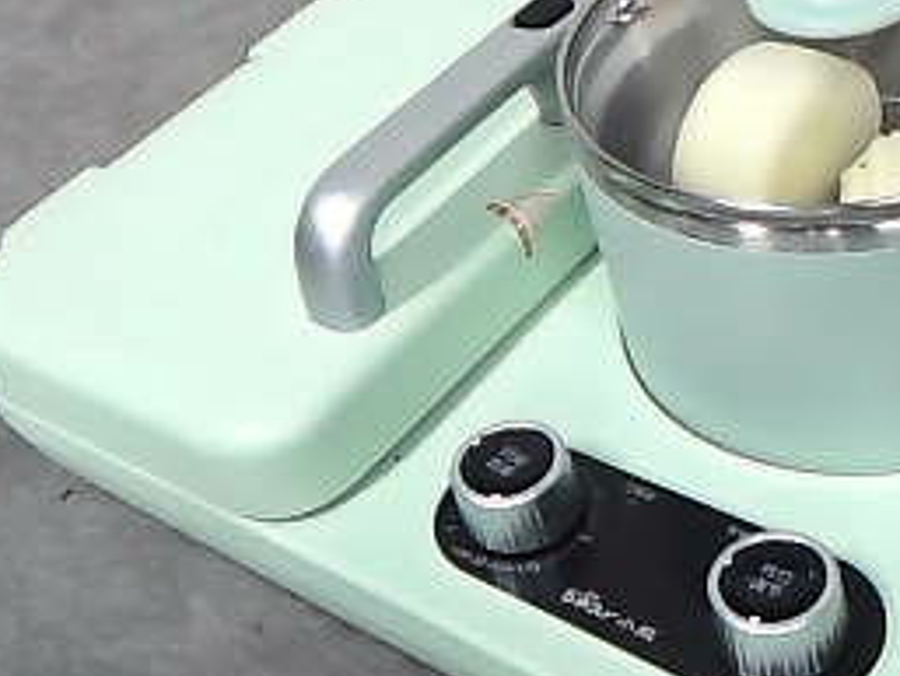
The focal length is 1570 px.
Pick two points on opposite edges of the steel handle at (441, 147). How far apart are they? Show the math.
True size ≈ 12.5 cm
Endpoints: (302, 295), (574, 7)
Size in the image = sqrt((574 - 302)^2 + (295 - 7)^2) = 396 px
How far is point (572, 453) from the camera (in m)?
0.447
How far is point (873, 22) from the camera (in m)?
0.396
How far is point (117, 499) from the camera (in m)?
0.554
